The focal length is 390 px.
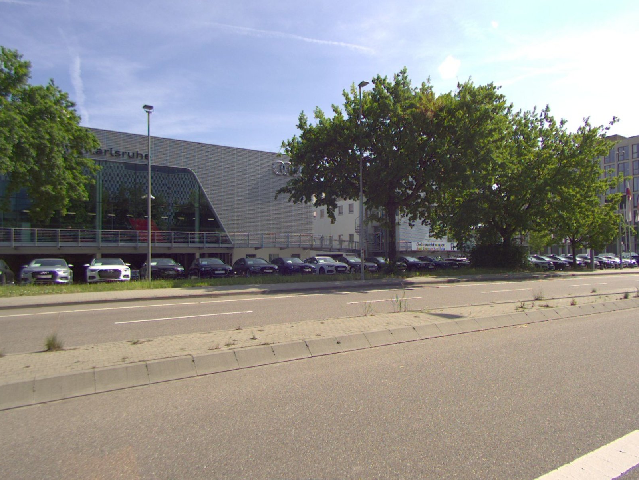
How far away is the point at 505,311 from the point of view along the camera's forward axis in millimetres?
7732

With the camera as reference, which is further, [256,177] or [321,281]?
[256,177]

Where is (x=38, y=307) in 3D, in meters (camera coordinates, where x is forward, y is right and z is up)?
(10.63, -7.72, -1.78)

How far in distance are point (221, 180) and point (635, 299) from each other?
33.1 metres

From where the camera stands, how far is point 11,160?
12764 millimetres

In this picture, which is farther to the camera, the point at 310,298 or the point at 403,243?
the point at 403,243

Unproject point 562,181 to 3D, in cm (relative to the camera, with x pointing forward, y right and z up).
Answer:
(2534, 1542, 356)

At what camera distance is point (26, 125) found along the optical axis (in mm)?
13048

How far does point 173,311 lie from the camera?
9.57 m

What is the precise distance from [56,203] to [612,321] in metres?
19.6

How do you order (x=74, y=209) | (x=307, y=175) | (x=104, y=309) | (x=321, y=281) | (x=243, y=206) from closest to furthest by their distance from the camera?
(x=104, y=309), (x=321, y=281), (x=307, y=175), (x=243, y=206), (x=74, y=209)

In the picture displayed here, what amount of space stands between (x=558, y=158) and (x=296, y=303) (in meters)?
24.5

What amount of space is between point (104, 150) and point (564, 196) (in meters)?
34.9

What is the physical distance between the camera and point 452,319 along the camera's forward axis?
6865mm

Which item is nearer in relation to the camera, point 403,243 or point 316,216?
point 403,243

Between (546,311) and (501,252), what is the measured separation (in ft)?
79.1

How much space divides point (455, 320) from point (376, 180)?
14.1 metres

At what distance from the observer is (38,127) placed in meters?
13.4

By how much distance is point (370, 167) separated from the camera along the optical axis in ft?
67.2

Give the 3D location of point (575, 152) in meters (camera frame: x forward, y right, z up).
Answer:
(25.82, 16.59, 5.43)

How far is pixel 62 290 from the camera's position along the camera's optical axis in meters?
14.2

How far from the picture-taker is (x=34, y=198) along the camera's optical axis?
15782mm

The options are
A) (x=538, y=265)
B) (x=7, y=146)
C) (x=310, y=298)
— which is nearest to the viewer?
(x=310, y=298)
